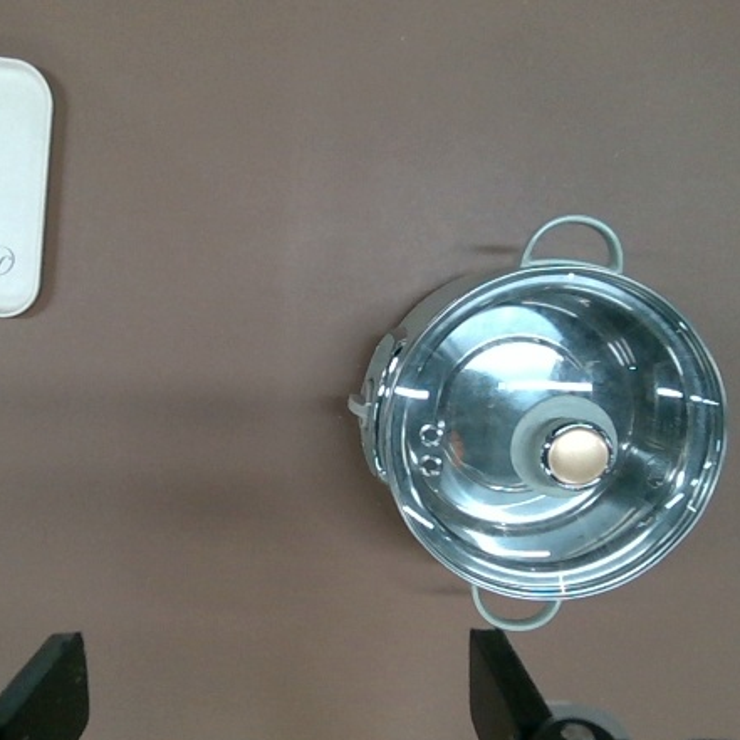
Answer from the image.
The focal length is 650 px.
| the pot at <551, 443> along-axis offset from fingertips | 24.7 cm |
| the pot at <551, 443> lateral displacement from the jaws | 15.8 cm right |
